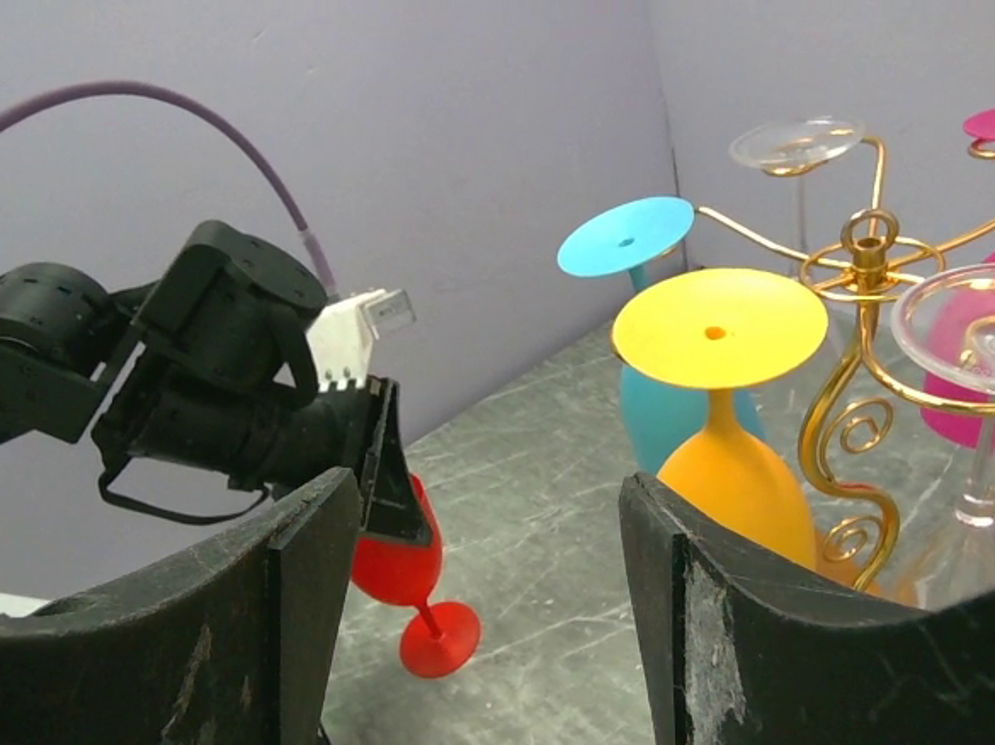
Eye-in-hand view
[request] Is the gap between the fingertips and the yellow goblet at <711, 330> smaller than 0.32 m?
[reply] yep
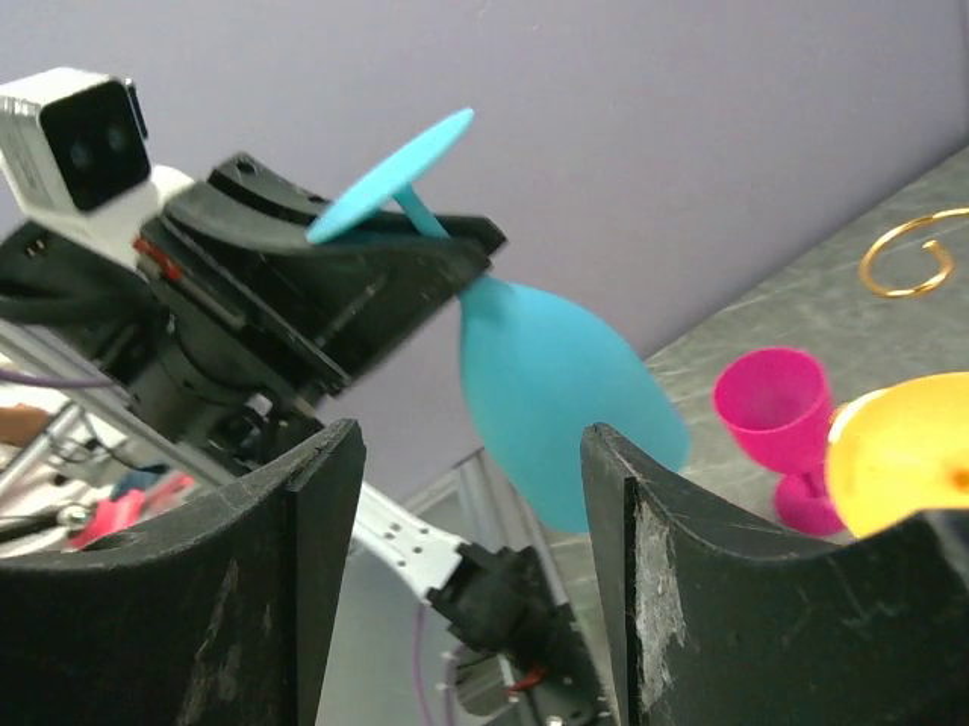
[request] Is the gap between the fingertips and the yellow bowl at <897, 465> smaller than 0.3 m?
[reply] yep
